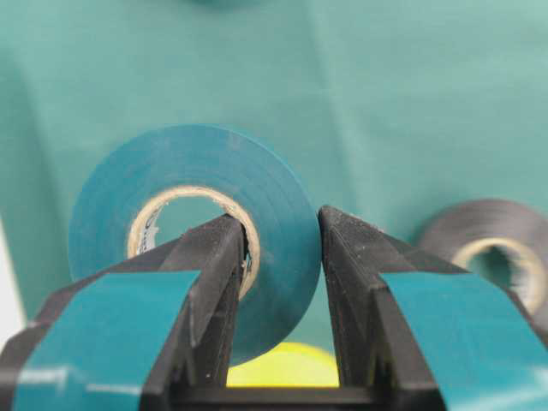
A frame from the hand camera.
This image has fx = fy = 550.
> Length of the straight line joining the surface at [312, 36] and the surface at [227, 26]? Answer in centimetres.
~4.1 cm
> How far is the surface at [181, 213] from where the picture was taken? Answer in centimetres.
~25.6 cm
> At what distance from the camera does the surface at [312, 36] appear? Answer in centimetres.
~25.8 cm
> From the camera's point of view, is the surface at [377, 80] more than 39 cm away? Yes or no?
No
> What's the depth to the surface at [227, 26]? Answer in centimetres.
~26.1 cm
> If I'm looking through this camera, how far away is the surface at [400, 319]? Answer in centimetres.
~8.5 cm
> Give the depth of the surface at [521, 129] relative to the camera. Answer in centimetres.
~25.2 cm
